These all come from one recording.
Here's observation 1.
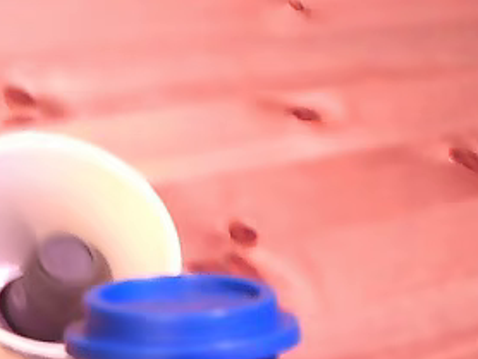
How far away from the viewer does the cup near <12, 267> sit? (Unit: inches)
Roughly 11.8 inches
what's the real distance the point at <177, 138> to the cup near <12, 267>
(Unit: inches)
Roughly 5.2 inches
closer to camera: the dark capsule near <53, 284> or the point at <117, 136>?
The dark capsule near <53, 284>
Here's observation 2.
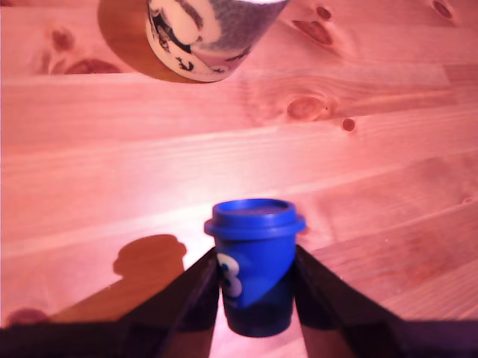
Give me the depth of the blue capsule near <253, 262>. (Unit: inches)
Roughly 4.2 inches
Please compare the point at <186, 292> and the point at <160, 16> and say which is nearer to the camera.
The point at <186, 292>
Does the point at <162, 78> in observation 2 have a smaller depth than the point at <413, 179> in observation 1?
Yes
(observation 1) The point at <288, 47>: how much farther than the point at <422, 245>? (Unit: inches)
Roughly 2.7 inches
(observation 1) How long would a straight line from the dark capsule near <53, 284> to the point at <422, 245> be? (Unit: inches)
Roughly 9.0 inches
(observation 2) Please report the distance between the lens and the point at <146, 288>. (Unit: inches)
Roughly 7.2 inches
